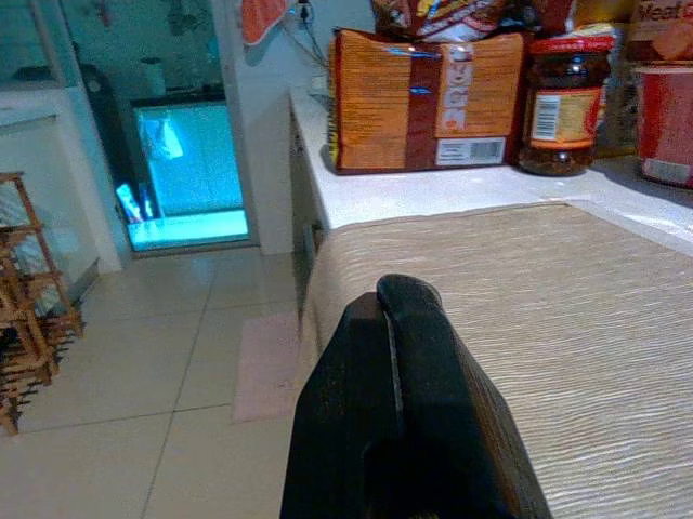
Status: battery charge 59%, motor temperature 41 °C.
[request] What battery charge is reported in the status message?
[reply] 59%
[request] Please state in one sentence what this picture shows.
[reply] The picture shows a black gripper in front of a counter with packaged food and a jar on it, beside a tiled floor leading to a doorway.
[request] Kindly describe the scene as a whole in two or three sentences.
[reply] The scene is an indoor area with a pale tiled floor and a white surface partly covered by a beige ribbed cloth. An orange and brown package, a dark jar with a red lid and a red container stand on the surface at the upper right. At the left there is a brown wooden rack, and a doorway behind it opens onto a room lit in blue-green tones.
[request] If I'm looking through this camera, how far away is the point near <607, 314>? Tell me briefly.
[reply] Looks like 18.0 cm.
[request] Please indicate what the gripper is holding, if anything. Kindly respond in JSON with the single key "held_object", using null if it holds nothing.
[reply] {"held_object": null}
